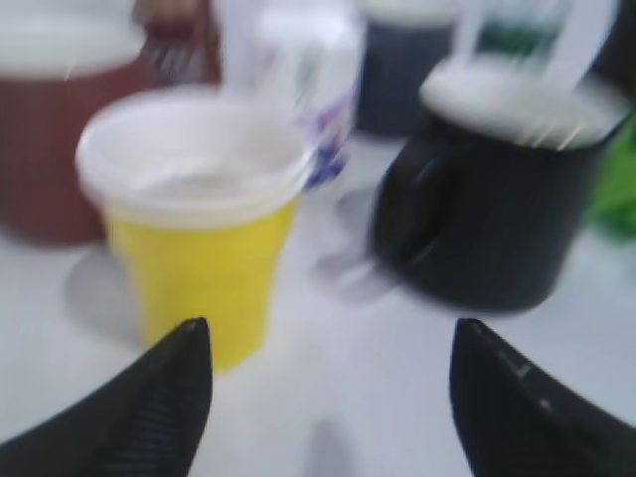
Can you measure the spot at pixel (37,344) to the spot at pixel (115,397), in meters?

That's roughly 0.143 m.

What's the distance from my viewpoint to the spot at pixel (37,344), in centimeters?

19.5 cm from the camera.

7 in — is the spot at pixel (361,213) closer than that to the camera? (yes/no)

No.

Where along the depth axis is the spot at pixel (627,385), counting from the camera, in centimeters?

About 21.2 cm.

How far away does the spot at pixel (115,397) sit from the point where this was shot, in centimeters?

Close to 7.8 cm.

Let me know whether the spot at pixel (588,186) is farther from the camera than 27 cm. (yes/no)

No.

